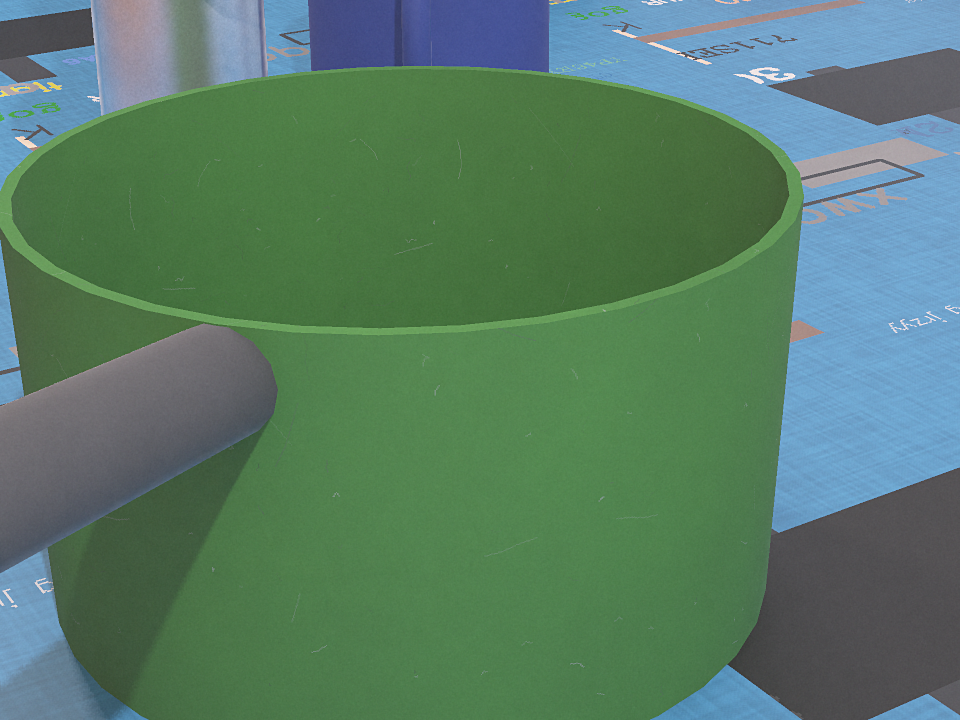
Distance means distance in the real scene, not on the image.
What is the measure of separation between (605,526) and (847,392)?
186 mm

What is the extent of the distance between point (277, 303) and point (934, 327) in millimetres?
202

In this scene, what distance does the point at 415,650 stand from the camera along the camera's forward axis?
350 mm

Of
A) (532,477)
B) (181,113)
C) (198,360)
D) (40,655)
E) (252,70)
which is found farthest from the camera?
(252,70)

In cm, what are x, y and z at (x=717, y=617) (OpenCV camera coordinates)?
(4.9, 5.3, 38.5)

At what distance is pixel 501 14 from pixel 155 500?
362mm

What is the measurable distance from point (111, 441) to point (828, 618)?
19.4cm

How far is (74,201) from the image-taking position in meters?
0.43

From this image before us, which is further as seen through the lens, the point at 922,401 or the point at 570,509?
the point at 922,401

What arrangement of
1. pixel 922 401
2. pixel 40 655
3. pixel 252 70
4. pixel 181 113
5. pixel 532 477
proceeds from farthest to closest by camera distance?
pixel 252 70
pixel 922 401
pixel 181 113
pixel 40 655
pixel 532 477

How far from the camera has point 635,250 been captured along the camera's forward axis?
18.43 inches

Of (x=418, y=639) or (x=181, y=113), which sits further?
(x=181, y=113)

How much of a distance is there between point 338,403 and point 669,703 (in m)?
0.10

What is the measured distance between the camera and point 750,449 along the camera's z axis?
37.6 cm

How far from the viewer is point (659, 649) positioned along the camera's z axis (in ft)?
1.22

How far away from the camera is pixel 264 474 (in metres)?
0.34

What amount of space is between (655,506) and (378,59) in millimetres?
353

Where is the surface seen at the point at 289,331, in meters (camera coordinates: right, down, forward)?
(-0.033, -0.005, 0.323)

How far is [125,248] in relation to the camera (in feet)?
1.48

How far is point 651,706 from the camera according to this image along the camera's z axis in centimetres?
37.7

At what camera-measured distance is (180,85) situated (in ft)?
1.81

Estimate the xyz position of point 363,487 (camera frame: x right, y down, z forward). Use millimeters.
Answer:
(-21, 23, 335)
